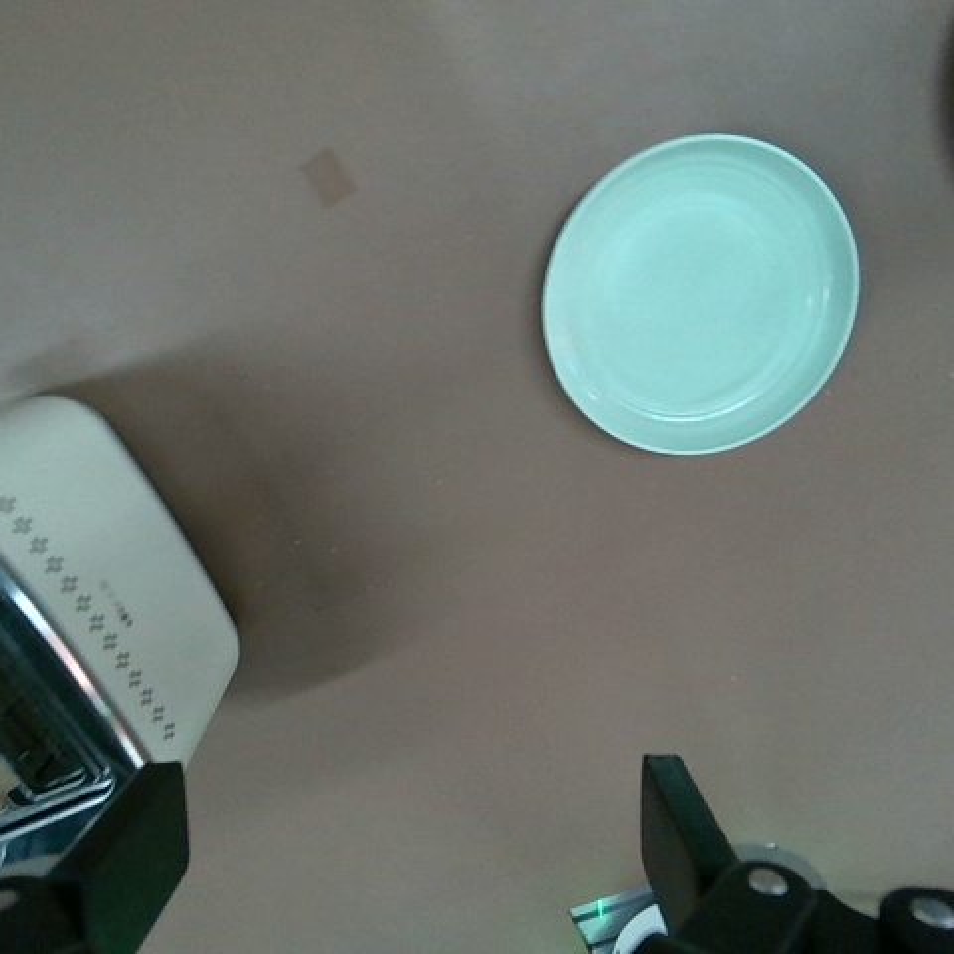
In the real world, how wide is the green plate?
Something like 200 millimeters.

What's the z-distance of the green plate from the camera?
It's roughly 499 millimeters from the lens.

Tell me the distance from the viewpoint to the toaster.
Estimated at 402 millimeters.

